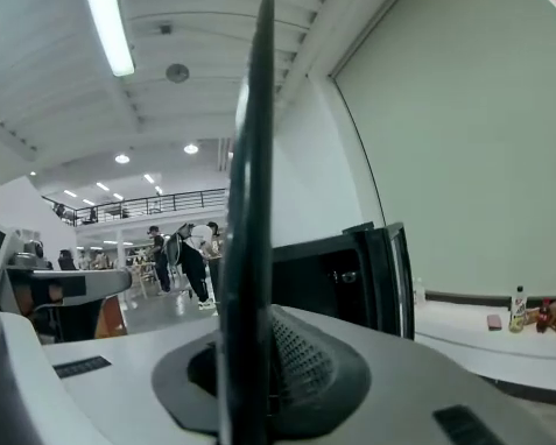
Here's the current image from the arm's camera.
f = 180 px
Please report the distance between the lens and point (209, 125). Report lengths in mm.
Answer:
2522
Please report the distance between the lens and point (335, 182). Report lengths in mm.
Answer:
1741
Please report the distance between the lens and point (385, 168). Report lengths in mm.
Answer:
1435
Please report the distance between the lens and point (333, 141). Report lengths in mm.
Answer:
1660
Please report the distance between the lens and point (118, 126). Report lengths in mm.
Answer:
1845
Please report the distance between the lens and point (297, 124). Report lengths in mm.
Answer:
2247
